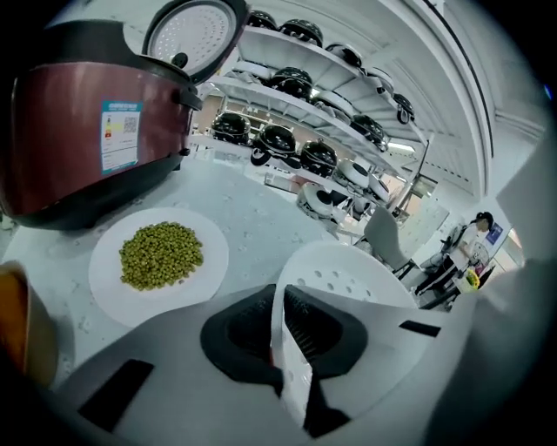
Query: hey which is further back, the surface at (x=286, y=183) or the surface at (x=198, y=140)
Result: The more distant is the surface at (x=286, y=183).
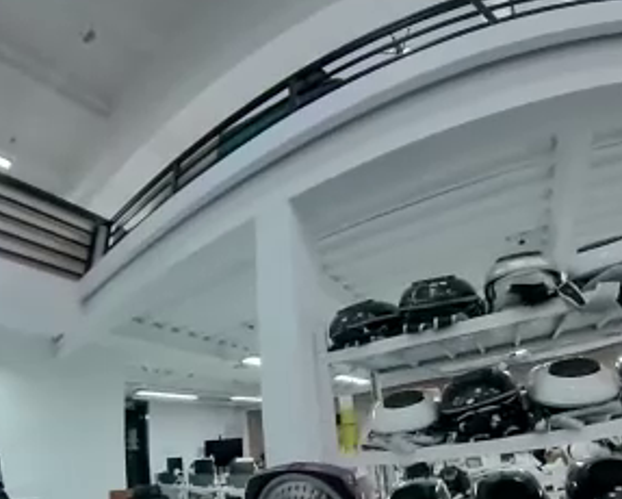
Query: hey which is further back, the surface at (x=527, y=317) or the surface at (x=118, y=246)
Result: The more distant is the surface at (x=118, y=246).
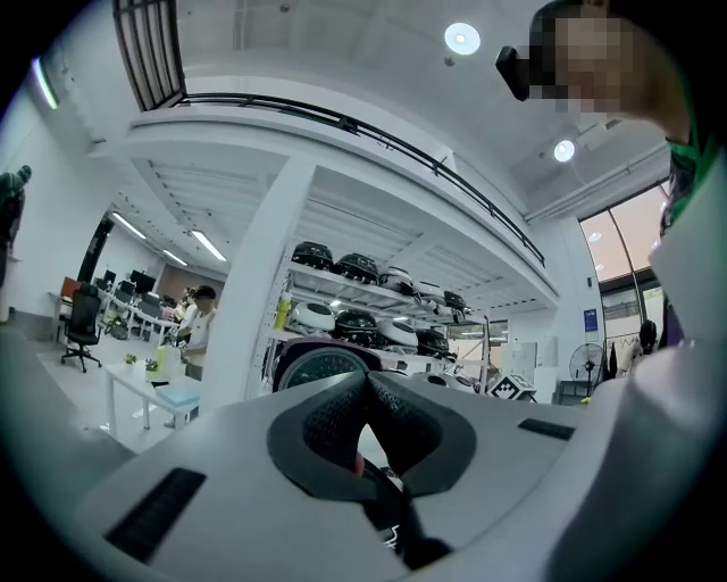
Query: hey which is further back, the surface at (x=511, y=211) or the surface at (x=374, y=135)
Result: The more distant is the surface at (x=511, y=211).
